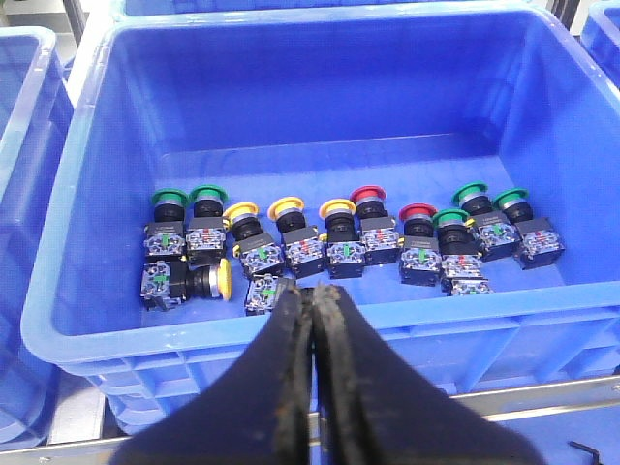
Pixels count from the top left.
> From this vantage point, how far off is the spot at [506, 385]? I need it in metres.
~0.389m.
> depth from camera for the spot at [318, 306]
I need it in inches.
~4.1in.
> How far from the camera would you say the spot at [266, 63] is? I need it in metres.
~0.477m.
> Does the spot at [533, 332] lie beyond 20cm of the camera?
Yes.
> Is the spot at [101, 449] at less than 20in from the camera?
Yes.
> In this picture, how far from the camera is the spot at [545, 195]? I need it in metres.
~0.482m.
